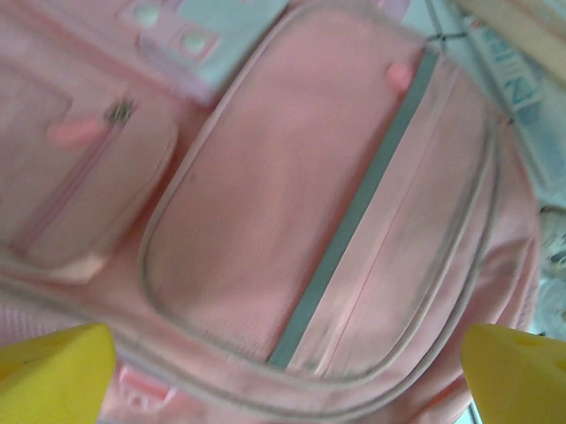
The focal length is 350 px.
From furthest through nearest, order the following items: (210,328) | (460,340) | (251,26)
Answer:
1. (251,26)
2. (460,340)
3. (210,328)

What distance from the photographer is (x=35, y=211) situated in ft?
0.583

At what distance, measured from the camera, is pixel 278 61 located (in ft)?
0.703

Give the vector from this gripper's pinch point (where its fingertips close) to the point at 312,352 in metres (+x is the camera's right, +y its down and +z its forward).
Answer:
(0.014, 0.033, 0.076)

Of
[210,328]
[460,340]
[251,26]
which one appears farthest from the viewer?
[251,26]

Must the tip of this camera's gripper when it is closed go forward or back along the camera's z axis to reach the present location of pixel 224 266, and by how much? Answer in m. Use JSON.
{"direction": "forward", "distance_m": 0.078}

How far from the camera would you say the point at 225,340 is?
16.8 centimetres

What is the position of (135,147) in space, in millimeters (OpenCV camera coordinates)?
(-82, -38, 195)

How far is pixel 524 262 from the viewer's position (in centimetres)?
21.9

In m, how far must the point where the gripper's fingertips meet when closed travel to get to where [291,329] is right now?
0.079

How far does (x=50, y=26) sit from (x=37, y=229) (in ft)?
0.397

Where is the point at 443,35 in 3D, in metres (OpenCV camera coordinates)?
(0.165, -0.181, 0.352)

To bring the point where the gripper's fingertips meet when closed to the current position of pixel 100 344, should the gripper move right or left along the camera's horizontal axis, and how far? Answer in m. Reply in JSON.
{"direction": "left", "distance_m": 0.048}

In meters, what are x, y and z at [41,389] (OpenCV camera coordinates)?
(-0.047, 0.035, 0.068)

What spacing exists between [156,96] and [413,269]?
7.03 inches

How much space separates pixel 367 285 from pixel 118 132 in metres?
0.161

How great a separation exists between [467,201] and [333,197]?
0.082 m

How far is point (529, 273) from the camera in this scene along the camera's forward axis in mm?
219

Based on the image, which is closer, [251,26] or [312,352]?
[312,352]

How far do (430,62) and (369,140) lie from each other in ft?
0.238

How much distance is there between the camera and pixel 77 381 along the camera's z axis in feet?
0.261

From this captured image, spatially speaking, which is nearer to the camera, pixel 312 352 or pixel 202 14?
pixel 312 352

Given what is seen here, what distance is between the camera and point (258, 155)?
0.623 ft

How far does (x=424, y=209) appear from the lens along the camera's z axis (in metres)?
0.196

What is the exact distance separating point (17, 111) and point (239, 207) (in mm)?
135

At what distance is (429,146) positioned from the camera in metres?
0.205

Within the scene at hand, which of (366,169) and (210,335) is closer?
(210,335)
